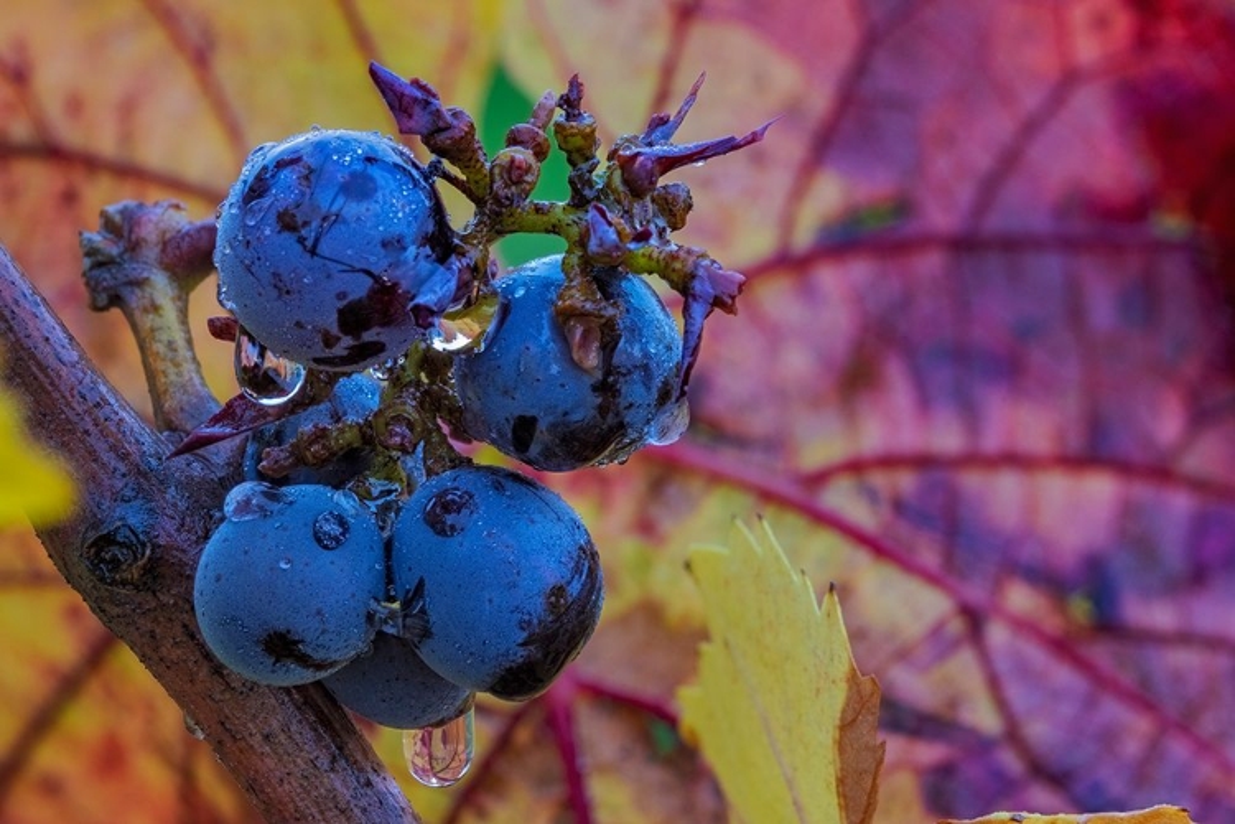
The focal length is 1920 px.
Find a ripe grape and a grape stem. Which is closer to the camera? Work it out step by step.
Ripe grape: at (335, 249), depth ~ 9.4 cm
Grape stem: at (155, 297), depth ~ 11.9 cm
Compare the depths: 9.4 < 11.9
Closer: ripe grape
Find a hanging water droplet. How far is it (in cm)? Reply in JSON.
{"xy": [440, 752], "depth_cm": 12.0}
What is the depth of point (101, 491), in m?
0.105
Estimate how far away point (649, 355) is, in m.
0.099
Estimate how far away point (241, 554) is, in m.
0.100
